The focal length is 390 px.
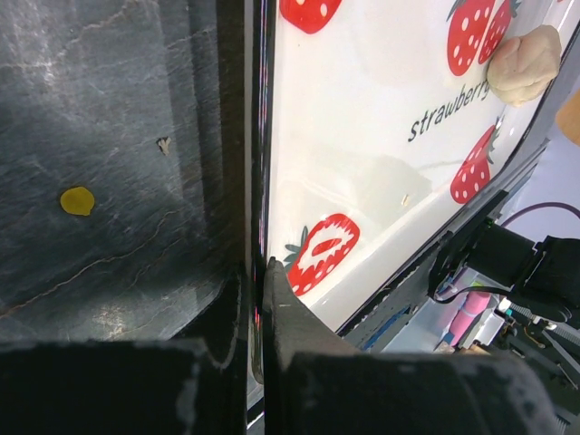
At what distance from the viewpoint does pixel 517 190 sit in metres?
0.676

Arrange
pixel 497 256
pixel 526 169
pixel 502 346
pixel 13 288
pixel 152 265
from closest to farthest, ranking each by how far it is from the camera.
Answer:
pixel 13 288 → pixel 152 265 → pixel 497 256 → pixel 526 169 → pixel 502 346

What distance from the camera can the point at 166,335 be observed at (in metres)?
0.136

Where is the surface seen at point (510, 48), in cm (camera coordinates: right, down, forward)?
(13.0, -10.0, 24.0)

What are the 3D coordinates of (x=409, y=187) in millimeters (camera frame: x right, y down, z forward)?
(73, -19, 249)

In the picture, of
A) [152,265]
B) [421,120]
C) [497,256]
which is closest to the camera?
[152,265]

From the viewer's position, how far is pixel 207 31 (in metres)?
0.091

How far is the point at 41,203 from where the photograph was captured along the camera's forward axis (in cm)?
8.0

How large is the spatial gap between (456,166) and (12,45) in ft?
0.974

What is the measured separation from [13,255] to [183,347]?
0.226 feet

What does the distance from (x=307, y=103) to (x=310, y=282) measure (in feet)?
0.333

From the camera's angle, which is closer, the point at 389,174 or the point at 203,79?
the point at 203,79

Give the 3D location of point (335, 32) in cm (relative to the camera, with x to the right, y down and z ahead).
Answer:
(1.4, -5.8, 12.3)

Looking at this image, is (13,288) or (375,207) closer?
(13,288)

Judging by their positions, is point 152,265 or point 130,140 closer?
point 130,140

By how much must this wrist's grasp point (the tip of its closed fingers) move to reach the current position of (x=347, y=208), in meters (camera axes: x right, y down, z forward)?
(0.041, -0.023, 0.046)

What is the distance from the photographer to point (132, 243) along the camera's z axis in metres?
0.104

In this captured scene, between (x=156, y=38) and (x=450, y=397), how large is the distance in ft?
0.276

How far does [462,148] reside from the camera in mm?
294

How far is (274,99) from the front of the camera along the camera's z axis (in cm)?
11.7

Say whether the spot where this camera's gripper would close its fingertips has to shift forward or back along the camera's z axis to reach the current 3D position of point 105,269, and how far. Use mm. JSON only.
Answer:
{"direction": "back", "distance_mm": 47}

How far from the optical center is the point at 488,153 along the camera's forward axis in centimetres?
36.1

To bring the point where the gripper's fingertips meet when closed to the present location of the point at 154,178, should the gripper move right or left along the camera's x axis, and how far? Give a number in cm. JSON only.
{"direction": "left", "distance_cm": 2.2}

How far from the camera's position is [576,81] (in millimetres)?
587

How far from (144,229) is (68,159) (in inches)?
1.21

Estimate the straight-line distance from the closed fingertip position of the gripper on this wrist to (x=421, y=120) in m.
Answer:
0.124

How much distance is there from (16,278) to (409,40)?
0.158 metres
